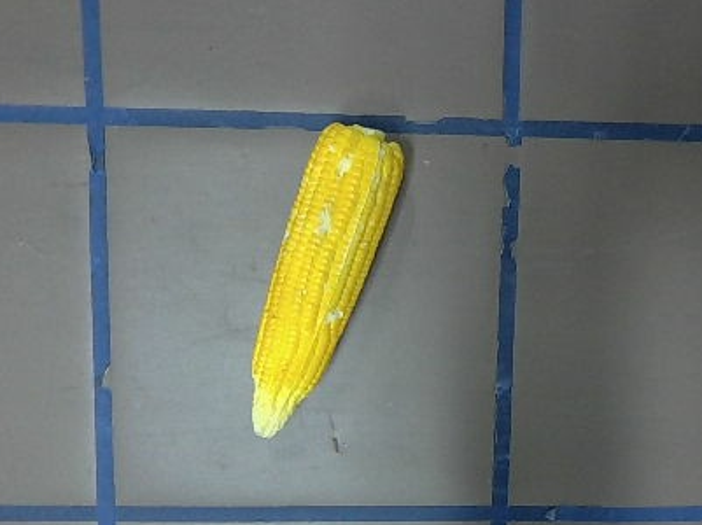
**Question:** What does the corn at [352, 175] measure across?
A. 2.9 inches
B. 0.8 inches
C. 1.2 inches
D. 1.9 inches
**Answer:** D

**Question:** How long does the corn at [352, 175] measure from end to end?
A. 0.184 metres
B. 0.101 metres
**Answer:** A

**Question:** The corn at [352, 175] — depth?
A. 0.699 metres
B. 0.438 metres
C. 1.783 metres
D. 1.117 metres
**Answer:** B

